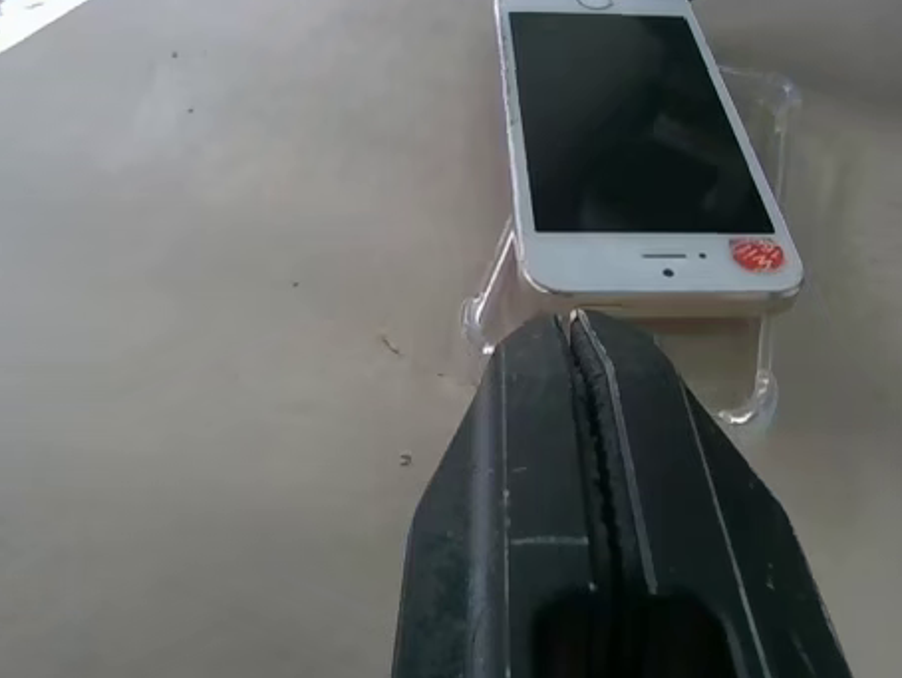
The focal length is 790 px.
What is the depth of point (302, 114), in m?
0.20
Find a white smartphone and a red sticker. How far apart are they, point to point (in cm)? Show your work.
White smartphone: at (668, 207), depth: about 16.2 cm
Red sticker: at (753, 253), depth: about 15.4 cm
Offset across the image: about 1.8 cm
Depth offset = 16.2 - 15.4 = 0.8 cm
Distance = sqrt(offset across the image^2 + depth offset^2) = sqrt(1.8^2 + 0.8^2) = 2.0 cm
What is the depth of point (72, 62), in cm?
21.3
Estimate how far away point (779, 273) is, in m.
0.15
